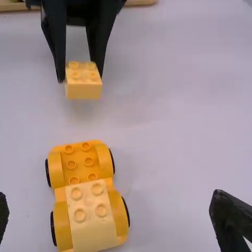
Operator: Before I pick it up, is the pale yellow block at column 84, row 92 wider than 3 in?
Robot: No
Operator: Give me the depth of the pale yellow block at column 84, row 92. Use inches. Digits only.
Robot: 7.5
